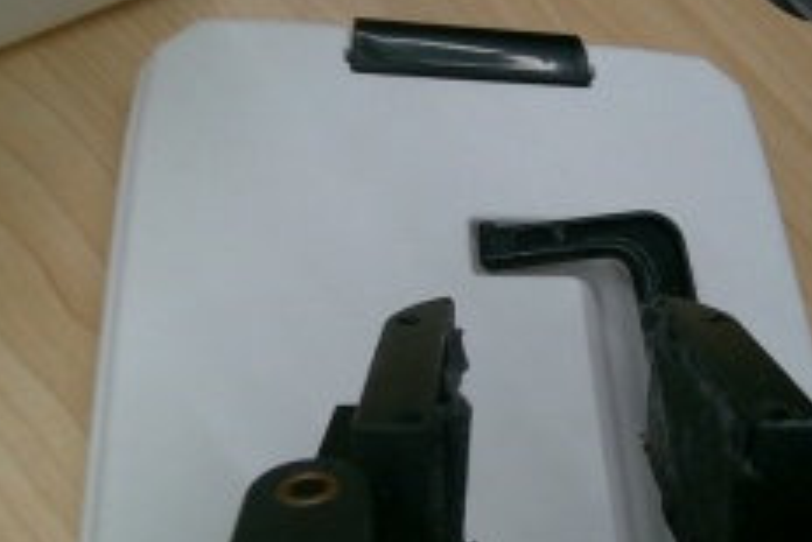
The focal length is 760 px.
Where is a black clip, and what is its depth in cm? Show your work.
Pixel: (470, 50)
Opposite edges: (351, 44), (585, 61)
Apparent size = sqrt((585 - 351)**2 + (61 - 44)**2) = 235 px
Actual size ~ 6.7 cm
Distance = focal length * actual size / apparent size = 760 * 6.7 / 235 = 21.7 cm
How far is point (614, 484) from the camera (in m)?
0.18
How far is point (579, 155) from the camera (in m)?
0.21
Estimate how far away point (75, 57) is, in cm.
22.1
